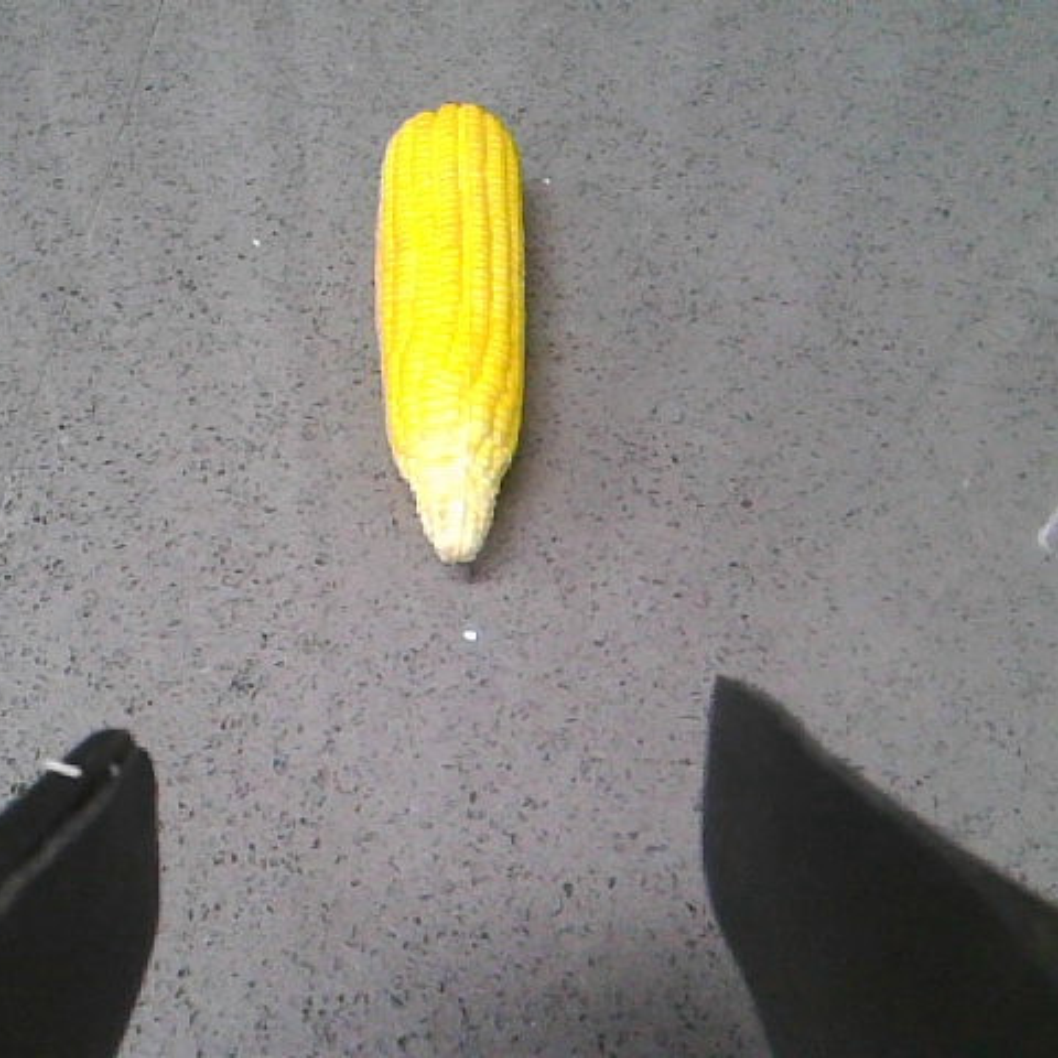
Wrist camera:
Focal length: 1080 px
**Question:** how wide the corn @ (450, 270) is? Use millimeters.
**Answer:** 45 millimeters, roughly.

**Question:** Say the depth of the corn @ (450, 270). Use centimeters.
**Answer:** 34.5 centimeters or so.

